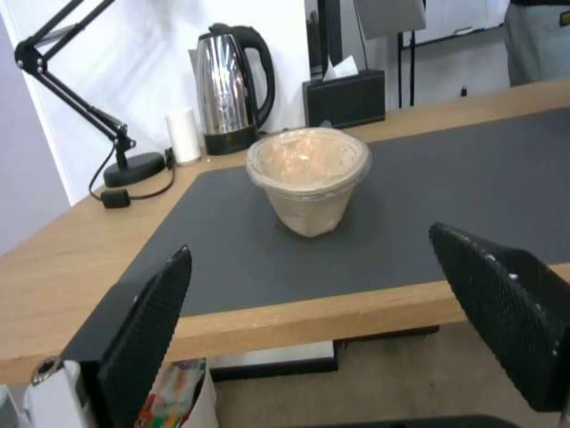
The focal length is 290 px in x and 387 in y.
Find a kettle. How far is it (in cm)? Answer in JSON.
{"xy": [232, 117], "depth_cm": 71.6}
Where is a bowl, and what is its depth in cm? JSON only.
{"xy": [309, 168], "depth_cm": 41.9}
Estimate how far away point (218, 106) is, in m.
0.703
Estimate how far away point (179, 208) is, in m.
0.478
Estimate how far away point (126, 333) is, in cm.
7.2
